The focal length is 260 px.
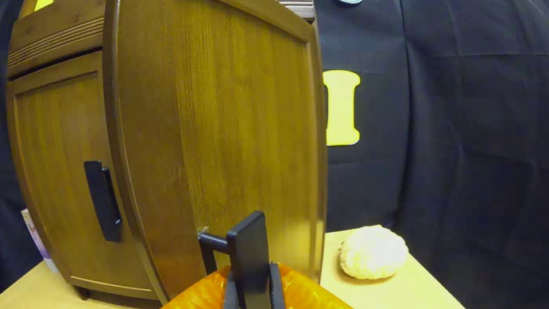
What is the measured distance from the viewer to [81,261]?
0.154 m

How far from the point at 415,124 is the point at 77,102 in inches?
19.06

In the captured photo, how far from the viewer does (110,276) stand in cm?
16.0

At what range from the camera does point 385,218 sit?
466 mm

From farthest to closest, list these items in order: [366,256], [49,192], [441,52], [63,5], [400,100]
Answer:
[400,100] > [441,52] > [366,256] > [49,192] > [63,5]

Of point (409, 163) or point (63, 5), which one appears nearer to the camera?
point (63, 5)

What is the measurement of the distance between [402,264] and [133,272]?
25.0 centimetres

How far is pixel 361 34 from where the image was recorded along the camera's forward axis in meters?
0.376

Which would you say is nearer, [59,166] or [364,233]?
[59,166]

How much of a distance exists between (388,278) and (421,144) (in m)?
0.290

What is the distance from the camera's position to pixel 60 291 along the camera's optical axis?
0.173 meters

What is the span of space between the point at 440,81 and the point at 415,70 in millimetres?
61

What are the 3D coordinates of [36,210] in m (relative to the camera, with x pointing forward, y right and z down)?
(0.135, -0.193, 0.054)

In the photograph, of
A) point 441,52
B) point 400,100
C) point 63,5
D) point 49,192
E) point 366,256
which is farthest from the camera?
point 400,100

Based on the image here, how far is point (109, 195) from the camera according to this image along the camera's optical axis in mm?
130

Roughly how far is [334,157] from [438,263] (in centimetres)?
31.0

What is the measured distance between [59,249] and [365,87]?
1.559 feet

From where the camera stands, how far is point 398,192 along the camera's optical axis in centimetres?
45.8

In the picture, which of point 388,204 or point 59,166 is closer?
point 59,166

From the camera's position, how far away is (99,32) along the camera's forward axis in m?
0.108

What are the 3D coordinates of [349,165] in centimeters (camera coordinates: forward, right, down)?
(42.0, 12.8, 2.2)

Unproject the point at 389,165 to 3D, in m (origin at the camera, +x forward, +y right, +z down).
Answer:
(0.439, 0.214, 0.024)

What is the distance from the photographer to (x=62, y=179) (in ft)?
0.443
